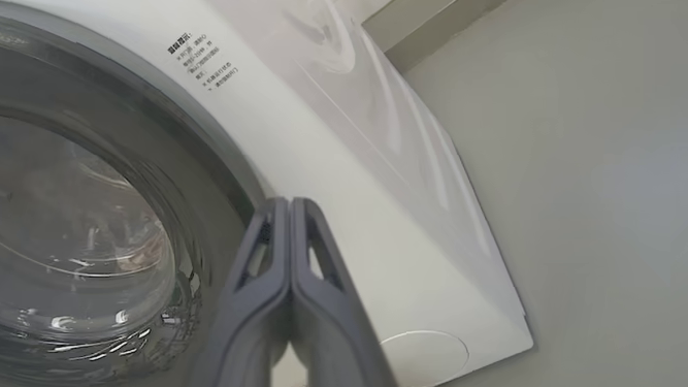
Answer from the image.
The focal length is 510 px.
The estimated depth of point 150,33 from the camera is 32 cm.
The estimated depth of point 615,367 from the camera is 52 cm.
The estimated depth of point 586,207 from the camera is 64 cm.
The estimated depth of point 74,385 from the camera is 54 cm.
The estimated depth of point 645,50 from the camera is 74 cm.
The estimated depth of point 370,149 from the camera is 43 cm.
